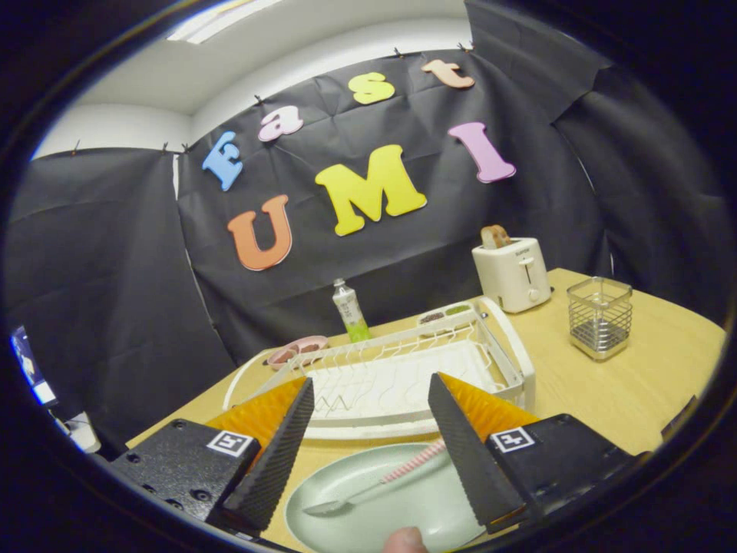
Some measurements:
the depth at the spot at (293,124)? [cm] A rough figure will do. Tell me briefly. Along the camera's viewing axis, the spot at (293,124) is 83 cm out.
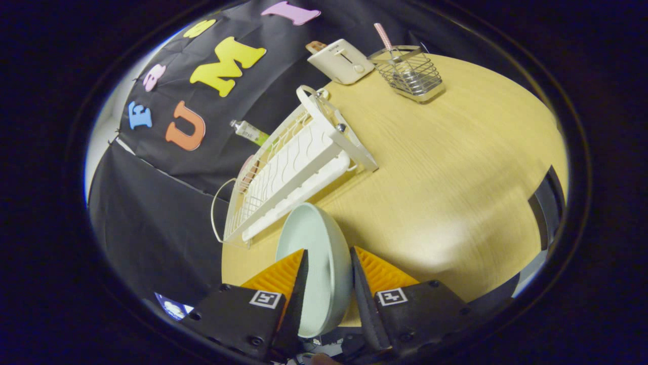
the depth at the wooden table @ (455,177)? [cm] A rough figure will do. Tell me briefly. Along the camera's viewing axis, the wooden table @ (455,177) is 12 cm out.
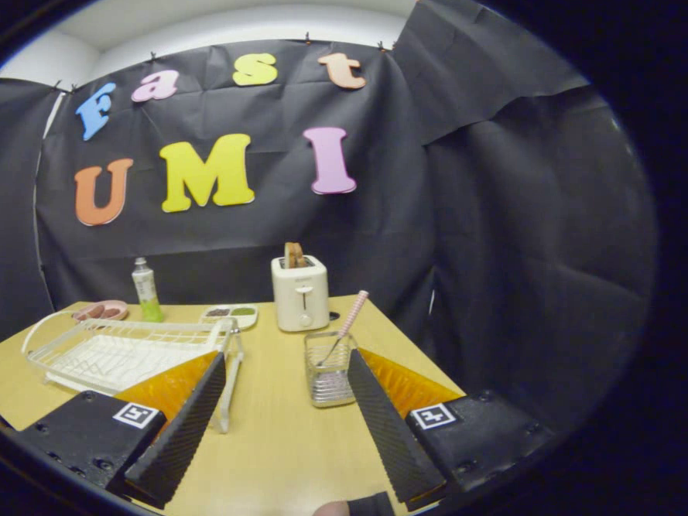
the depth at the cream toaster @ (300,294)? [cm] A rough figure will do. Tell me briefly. Along the camera's viewing axis, the cream toaster @ (300,294) is 54 cm out.
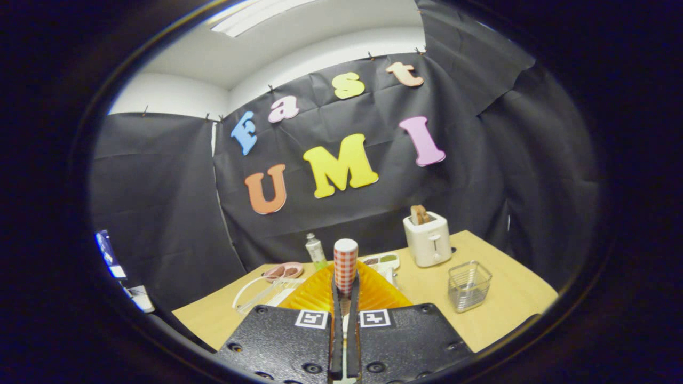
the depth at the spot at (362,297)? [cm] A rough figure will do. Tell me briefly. Along the camera's viewing axis, the spot at (362,297) is 8 cm out.
